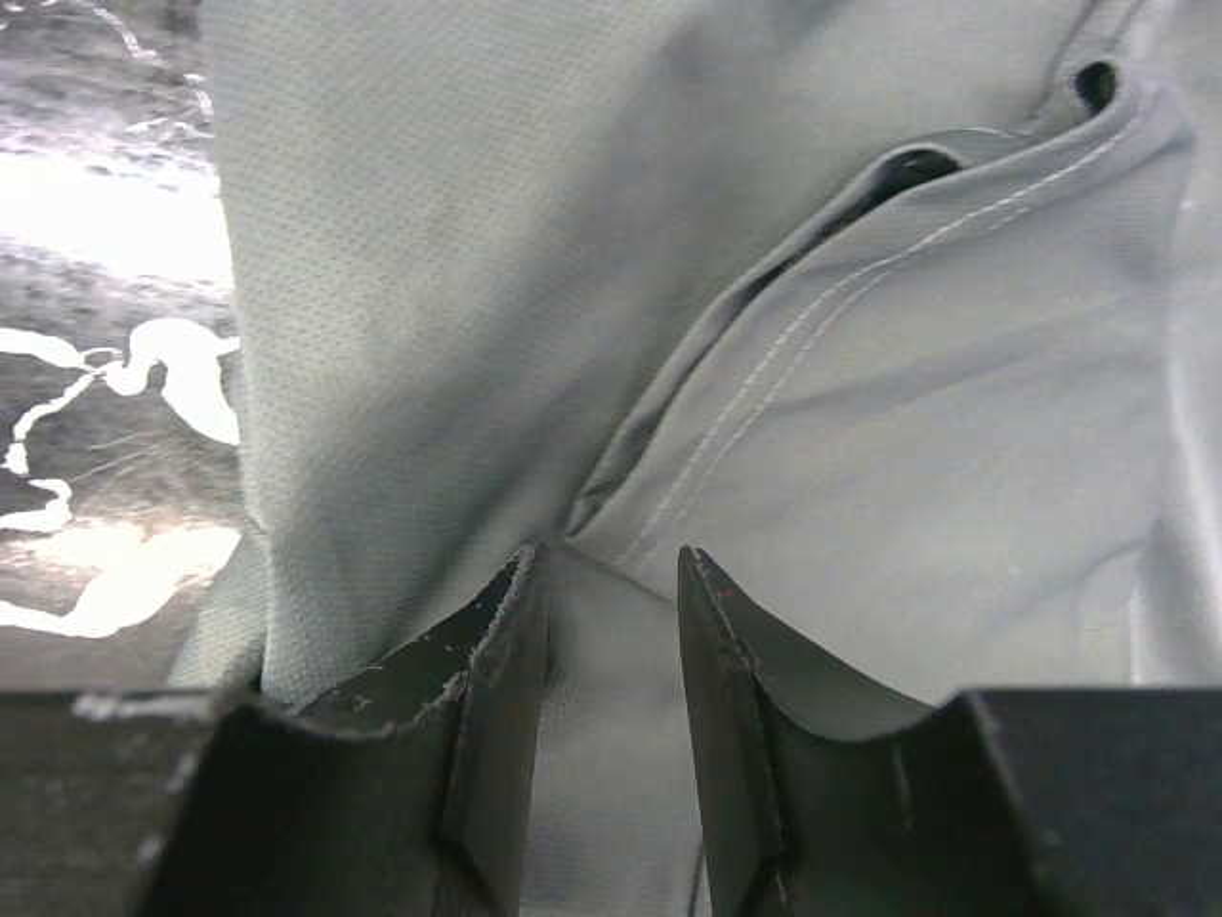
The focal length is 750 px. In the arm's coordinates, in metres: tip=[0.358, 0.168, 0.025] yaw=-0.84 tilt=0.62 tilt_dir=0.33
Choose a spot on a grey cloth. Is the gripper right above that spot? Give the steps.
Grey cloth: pixel (554, 300)
Spot straight below the gripper: (597, 545)
Offset right in the image ≈ -0.008 m
Offset up in the image ≈ 0.051 m
Image right, in the arm's axes = (cos(yaw), sin(yaw)) = (cos(-0.84), sin(-0.84)) = (0.667, -0.745)
Image up, in the arm's axes = (-sin(yaw), cos(yaw)) = (0.745, 0.667)
Move = offset right × image right + offset up × image up = -0.008 × (0.667, -0.745) + 0.051 × (0.745, 0.667) = (0.033, 0.040) m
Goal = tip + move = (0.358, 0.168) + (0.033, 0.040) = (0.391, 0.208) m
Distance to move = √(0.033² + 0.040²) = 0.052 m
Lined up (within 0.02 m)? 0.052 ≥ 0.02, so no
